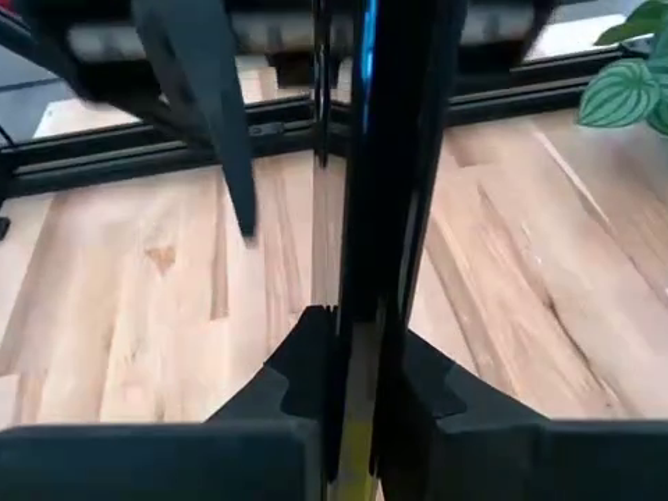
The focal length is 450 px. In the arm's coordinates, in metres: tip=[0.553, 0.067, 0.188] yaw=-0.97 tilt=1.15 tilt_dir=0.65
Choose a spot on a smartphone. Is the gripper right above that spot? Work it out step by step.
Smartphone: pixel (368, 181)
Going straight down, the gripper lands: below the picture
Offset right in the picture ≈ 0.003 m
Offset up in the picture ≈ -0.019 m, ignoring height (the point only appears above the landing spot because of the viewpoint)
Picture right, in the arm's axes = (cos(yaw), sin(yaw)) = (cos(-0.97), sin(-0.97)) = (0.565, -0.825)
Picture up, in the arm's axes = (-sin(yaw), cos(yaw)) = (0.825, 0.565)
Move = offset right × picture right + offset up × picture up = 0.003 × (0.565, -0.825) + (-0.019) × (0.825, 0.565) = (-0.014, -0.013) m
Goal = tip + move = (0.553, 0.067) + (-0.014, -0.013) = (0.539, 0.054) m
Length of the move = √((-0.014)² + (-0.013)²) = 0.019 m
Lined up (within 0.02 m)? 0.019 < 0.02, so yes
